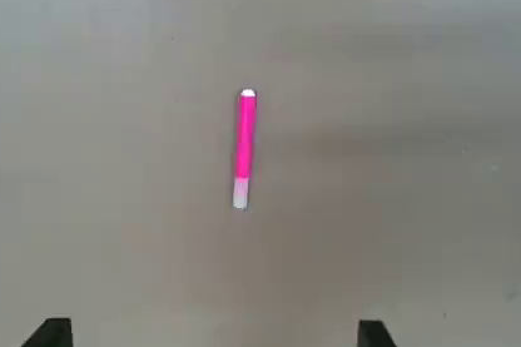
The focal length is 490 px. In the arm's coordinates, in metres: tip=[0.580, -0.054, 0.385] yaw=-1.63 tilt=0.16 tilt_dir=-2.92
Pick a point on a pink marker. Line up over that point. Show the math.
Pink marker: pixel (246, 124)
Going straight down, the gripper lands at: (226, 118)
Error right in the image ≈ 0.021 m
Error up in the image ≈ -0.006 m
Image right, in the arm's axes = (cos(yaw), sin(yaw)) = (cos(-1.63), sin(-1.63)) = (-0.059, -0.998)
Image up, in the arm's axes = (-sin(yaw), cos(yaw)) = (0.998, -0.059)
Move = error right · image right + error up · image up = 0.021 · (-0.059, -0.998) + (-0.006) · (0.998, -0.059) = (-0.007, -0.021) m
Target = tip + move = (0.580, -0.054) + (-0.007, -0.021) = (0.573, -0.075) m
Distance to move = √((-0.007)² + (-0.021)²) = 0.022 m
Lined up already (within 0.02 m)? 0.022 ≥ 0.02, so no
